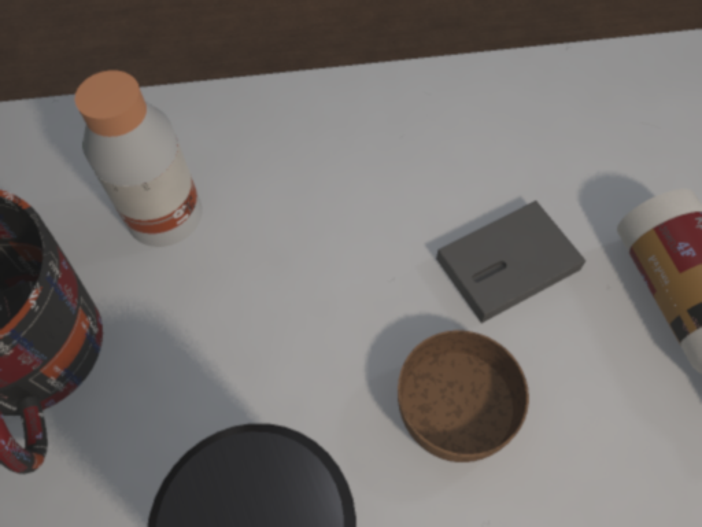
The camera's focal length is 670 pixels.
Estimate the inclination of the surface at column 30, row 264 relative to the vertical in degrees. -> 4
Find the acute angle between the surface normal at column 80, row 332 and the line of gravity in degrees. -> 86
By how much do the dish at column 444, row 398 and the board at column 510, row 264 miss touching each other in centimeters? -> 2
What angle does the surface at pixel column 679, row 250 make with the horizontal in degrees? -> 32
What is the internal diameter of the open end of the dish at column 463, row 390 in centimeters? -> 6
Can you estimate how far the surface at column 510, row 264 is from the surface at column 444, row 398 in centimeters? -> 8
